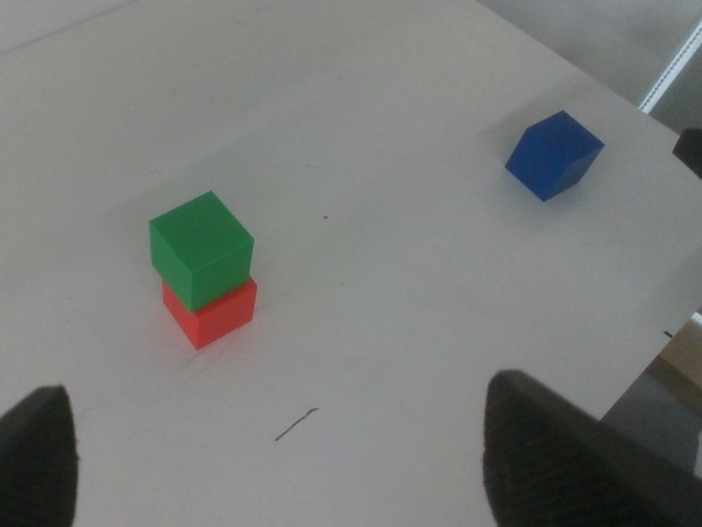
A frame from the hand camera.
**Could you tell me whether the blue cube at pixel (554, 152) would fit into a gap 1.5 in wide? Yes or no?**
no

